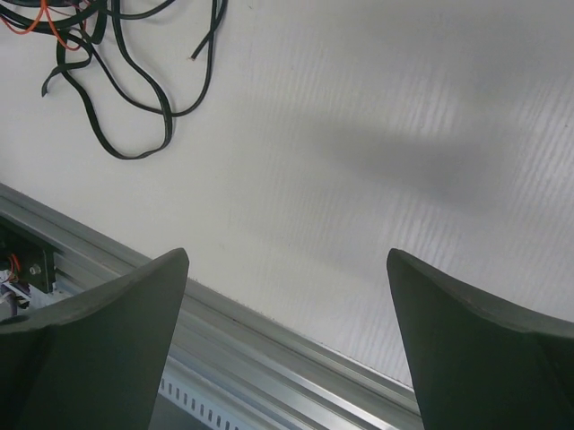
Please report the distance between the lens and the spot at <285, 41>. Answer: 231 mm.
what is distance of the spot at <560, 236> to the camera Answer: 185 mm.
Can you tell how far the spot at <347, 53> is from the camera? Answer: 216 mm.
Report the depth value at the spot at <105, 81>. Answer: 306 mm.
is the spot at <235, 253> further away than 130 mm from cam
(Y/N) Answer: Y.
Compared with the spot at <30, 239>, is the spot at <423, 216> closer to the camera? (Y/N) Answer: Y.
